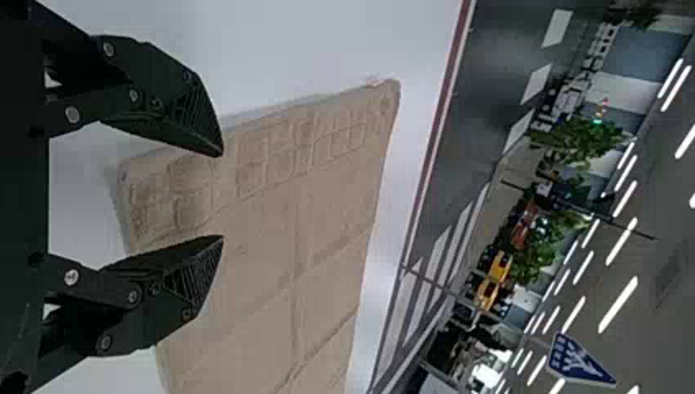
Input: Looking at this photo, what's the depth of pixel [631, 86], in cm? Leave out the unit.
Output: 1149.8
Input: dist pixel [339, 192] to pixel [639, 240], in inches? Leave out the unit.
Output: 321.8
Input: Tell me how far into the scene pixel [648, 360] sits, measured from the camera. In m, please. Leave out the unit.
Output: 4.188
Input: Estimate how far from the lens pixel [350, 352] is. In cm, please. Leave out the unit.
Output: 76.1
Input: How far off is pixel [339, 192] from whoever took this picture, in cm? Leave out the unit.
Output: 46.9
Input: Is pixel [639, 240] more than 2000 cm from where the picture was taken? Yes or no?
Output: no
